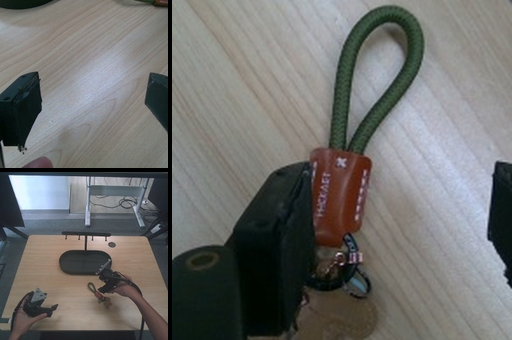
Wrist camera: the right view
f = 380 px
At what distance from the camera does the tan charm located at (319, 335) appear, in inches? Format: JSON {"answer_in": 6.2}
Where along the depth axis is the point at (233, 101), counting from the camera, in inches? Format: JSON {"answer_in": 6.7}
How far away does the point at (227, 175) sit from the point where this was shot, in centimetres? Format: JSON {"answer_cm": 16.8}
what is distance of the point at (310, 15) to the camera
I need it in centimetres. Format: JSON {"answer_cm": 17.0}
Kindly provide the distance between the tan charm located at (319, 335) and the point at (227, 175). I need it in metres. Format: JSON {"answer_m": 0.078}
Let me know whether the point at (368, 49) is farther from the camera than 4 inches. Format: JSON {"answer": true}
